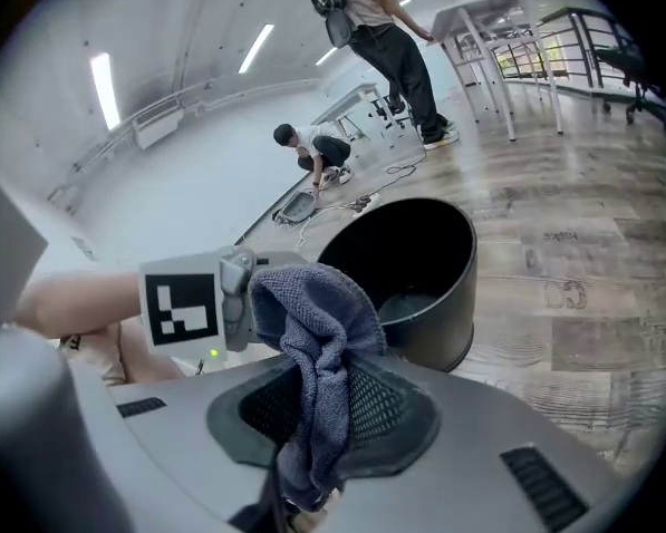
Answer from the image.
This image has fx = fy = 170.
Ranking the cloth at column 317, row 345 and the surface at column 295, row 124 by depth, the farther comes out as the surface at column 295, row 124.
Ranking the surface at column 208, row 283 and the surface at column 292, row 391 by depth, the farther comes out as the surface at column 208, row 283.
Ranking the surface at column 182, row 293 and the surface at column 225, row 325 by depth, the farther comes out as the surface at column 225, row 325.
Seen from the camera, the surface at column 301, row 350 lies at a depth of 9 cm.
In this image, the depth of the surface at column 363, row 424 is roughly 8 cm.
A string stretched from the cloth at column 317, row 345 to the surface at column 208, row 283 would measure 10 cm.
